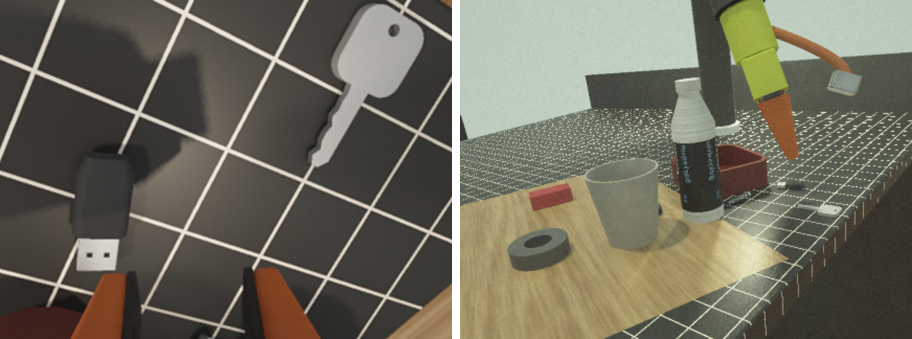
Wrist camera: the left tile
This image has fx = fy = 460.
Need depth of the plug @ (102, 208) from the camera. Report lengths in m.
Roughly 0.133 meters.
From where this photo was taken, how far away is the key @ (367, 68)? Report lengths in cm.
Maybe 14.7 centimeters.
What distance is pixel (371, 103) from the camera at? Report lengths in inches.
Looks like 6.2 inches.
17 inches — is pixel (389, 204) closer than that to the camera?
Yes
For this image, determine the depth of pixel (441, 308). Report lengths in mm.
I'd say 210 millimeters.
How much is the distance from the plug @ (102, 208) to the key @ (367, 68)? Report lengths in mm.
Just about 93 millimeters.
